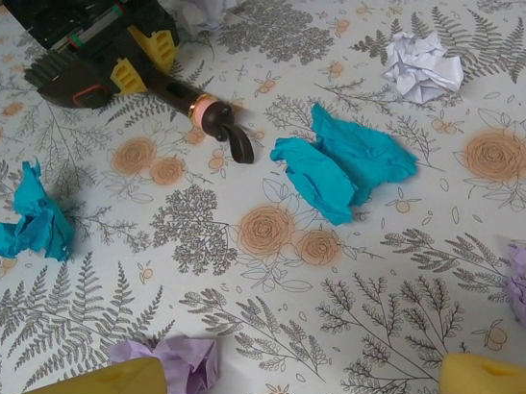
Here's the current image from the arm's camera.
If you rotated this photo by 180 degrees, would the teal scrap at (x=338, y=163) be the lower of the two, compared with the brush at (x=180, y=94)?
Answer: No
Numbering the items starting from the image's right edge, which gets number 1, the teal scrap at (x=338, y=163) or the brush at (x=180, y=94)?
Answer: The teal scrap
Which of the two gets the smaller horizontal pixel coordinate, the lilac scrap at (x=185, y=370) or the teal scrap at (x=338, y=163)?
Answer: The lilac scrap
Turn the image a quarter turn counterclockwise. Which of the brush at (x=180, y=94) or the teal scrap at (x=338, y=163) would then be further right?
Answer: The teal scrap
Assuming grippers parked at each side edge of the image and the closer one picks things up, will the left gripper pick up the brush at (x=180, y=94)?
Answer: Yes
Which edge of the image, right or left, is the lilac scrap at (x=185, y=370) closer to than the gripper is?
Answer: Left
